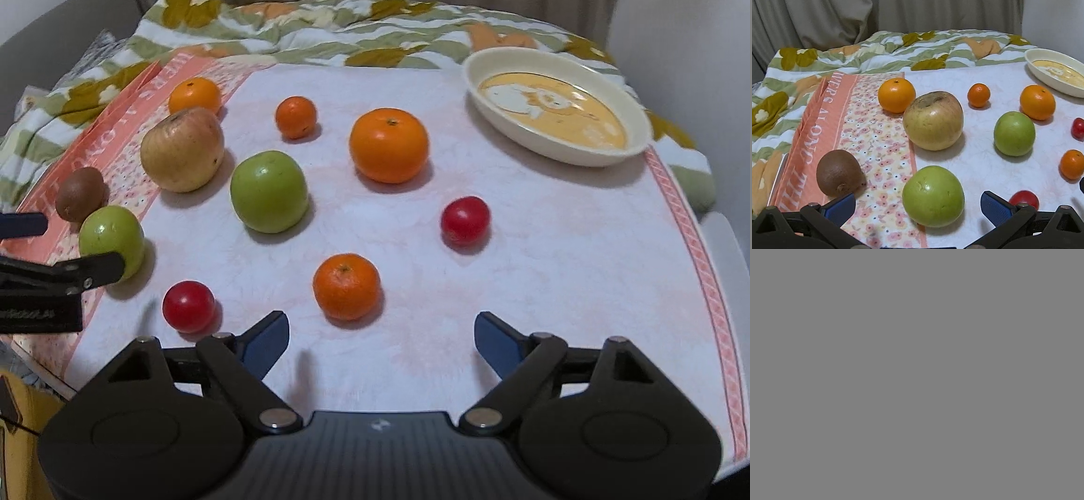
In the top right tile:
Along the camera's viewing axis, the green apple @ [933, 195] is 153mm out.
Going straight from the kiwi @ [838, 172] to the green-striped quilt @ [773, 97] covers 858mm.
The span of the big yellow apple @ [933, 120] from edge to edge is 69mm.
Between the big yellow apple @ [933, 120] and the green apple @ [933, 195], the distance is 83mm.
